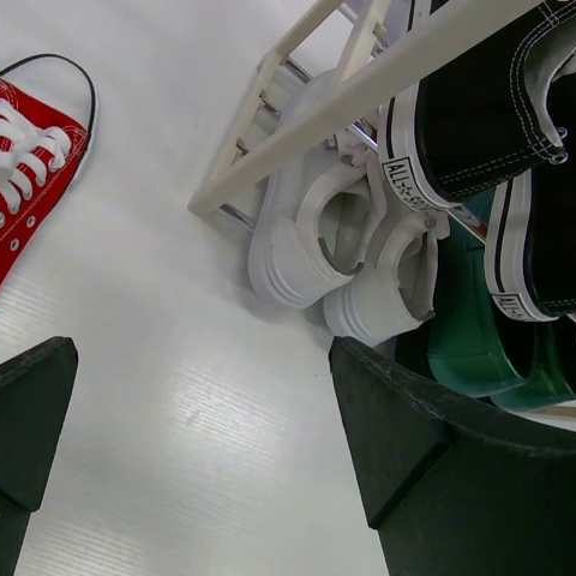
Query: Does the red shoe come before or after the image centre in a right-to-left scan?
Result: after
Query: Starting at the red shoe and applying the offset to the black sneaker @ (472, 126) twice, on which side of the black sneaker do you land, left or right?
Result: right
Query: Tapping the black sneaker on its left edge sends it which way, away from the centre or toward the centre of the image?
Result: away from the centre
